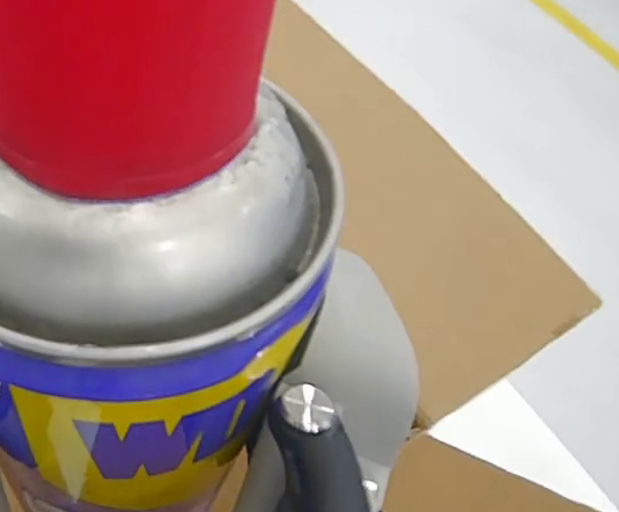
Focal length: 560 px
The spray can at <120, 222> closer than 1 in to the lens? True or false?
False.

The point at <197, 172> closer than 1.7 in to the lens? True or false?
False.

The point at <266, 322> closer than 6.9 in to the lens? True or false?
True.

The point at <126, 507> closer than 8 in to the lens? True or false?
True.

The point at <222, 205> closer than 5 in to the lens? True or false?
True.

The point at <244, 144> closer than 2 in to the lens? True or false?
False.

